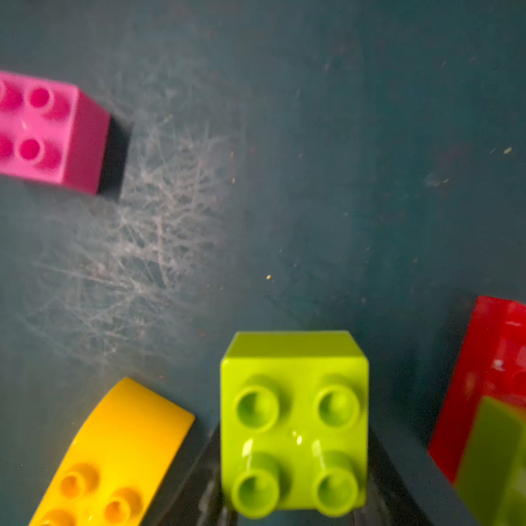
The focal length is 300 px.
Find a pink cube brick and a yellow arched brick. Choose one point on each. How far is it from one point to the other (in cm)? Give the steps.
Pink cube brick: pixel (35, 129), depth ≈ 10.2 cm
Yellow arched brick: pixel (125, 449), depth ≈ 10.1 cm
Offset across the image ≈ 10.7 cm
Depth offset = 10.2 - 10.1 = 0.1 cm
Straight-line distance = √(offset across the image² + depth offset²) = √(10.7² + 0.1²) = 10.7 cm
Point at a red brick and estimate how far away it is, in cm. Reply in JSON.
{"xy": [518, 364], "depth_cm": 10.2}
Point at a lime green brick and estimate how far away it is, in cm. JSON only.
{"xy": [293, 424], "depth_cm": 6.6}
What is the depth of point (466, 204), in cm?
12.2
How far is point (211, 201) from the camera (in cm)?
12.0
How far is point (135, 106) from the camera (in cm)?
12.0
